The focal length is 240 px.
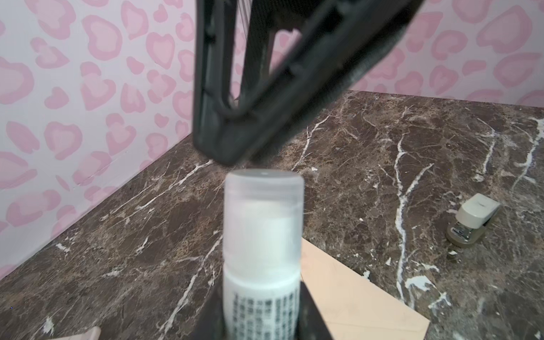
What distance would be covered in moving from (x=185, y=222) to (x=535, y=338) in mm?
407

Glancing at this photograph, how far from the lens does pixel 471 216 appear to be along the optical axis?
10.63 inches

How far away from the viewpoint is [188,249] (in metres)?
0.351

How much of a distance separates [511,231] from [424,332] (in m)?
0.164

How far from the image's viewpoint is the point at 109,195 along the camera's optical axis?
1.593 feet

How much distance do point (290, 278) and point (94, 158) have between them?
1.778 ft

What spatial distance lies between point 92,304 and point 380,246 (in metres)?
0.379

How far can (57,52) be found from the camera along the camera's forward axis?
38.4cm

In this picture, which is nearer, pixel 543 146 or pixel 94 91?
pixel 543 146

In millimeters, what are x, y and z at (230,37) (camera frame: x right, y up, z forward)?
(-12, 36, 67)

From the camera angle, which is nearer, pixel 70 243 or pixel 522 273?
pixel 522 273

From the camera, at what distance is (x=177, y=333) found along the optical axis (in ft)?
0.899

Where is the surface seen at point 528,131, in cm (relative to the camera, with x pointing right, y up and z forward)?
(41.1, 6.0, 40.8)

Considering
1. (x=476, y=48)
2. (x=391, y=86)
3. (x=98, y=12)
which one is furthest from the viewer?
(x=391, y=86)

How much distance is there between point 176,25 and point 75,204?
42.4 centimetres

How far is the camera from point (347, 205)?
36.1cm

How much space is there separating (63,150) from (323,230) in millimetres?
477

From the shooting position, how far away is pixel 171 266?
336 millimetres

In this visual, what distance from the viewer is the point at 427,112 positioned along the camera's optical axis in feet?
1.605

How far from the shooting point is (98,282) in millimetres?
336

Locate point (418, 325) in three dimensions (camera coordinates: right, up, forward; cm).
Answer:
(13.9, -13.7, 24.4)

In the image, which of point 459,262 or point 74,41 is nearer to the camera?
point 459,262

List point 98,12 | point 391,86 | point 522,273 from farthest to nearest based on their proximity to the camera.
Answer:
1. point 391,86
2. point 98,12
3. point 522,273
